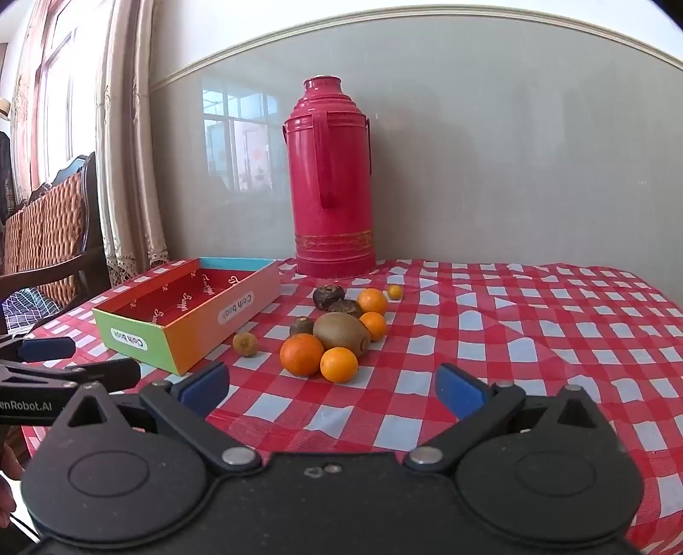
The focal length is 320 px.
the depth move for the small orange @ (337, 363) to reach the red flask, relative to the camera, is farther
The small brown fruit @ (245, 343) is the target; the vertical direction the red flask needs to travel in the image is down.
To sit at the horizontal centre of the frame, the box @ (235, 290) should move right.
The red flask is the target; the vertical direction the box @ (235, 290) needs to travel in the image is up.
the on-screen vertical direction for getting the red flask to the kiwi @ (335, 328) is down
